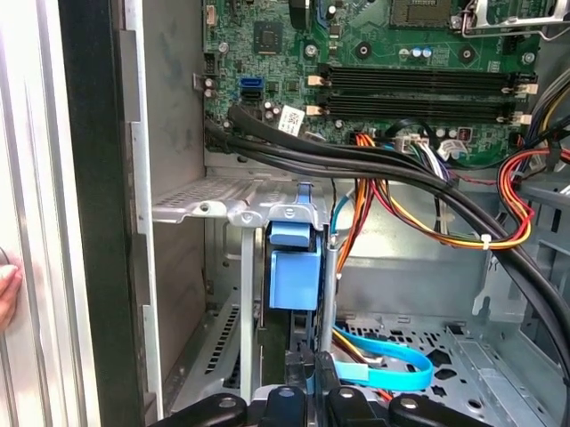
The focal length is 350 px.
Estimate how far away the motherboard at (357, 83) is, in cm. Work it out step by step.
Actual size ≈ 23.8 cm
Endpoints: (205, 83), (534, 83)
Apparent size = 534 − 205 = 329 px
Depth = focal length × actual size ÷ apparent size = 350 × 23.8 ÷ 329 = 25.3 cm
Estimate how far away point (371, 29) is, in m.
0.258
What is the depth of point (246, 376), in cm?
17.3
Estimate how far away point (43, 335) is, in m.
0.359
